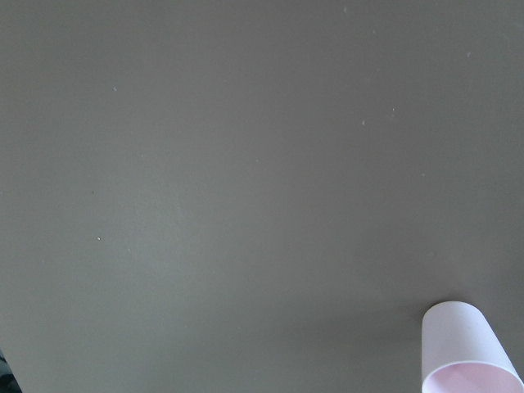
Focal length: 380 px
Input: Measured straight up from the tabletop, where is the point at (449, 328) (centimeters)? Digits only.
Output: 4
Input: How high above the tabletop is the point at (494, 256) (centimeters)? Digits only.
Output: 0
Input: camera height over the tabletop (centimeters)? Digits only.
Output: 32
